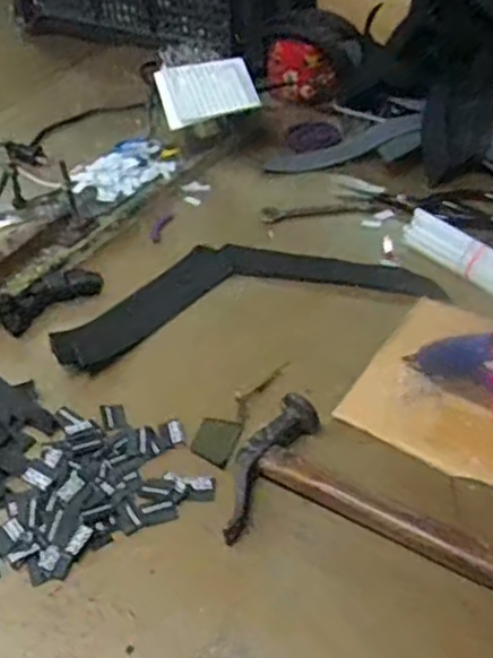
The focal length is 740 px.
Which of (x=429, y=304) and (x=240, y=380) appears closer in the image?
(x=240, y=380)

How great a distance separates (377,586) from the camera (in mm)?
481

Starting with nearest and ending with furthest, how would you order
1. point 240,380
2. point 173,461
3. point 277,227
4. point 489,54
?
point 173,461 < point 240,380 < point 277,227 < point 489,54

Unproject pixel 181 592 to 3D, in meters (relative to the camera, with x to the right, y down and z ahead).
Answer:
(-0.042, 0.171, 0.474)

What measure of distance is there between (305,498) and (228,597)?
8.8 cm

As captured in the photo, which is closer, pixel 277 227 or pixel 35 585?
pixel 35 585

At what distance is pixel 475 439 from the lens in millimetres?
561

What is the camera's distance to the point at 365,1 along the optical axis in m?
1.06

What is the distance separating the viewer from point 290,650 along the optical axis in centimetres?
45.1

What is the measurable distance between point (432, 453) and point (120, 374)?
259 millimetres

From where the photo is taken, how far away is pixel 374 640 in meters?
0.46

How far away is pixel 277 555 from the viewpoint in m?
0.50

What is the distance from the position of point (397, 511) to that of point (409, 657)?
0.09m

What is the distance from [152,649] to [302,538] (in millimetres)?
125

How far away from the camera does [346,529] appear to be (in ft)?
1.67

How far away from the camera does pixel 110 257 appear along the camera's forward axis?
2.428 ft

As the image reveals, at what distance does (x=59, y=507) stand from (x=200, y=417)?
5.24 inches

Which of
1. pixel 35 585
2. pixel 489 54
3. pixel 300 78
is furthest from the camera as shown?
pixel 300 78

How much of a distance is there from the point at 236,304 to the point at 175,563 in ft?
0.86

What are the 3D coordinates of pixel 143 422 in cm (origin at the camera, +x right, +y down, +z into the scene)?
(-8.3, 7.5, 58.4)

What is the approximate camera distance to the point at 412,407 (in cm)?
58.7

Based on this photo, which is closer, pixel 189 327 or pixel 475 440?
pixel 475 440

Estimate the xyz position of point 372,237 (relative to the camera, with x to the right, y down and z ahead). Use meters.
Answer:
(0.128, -0.093, 0.765)
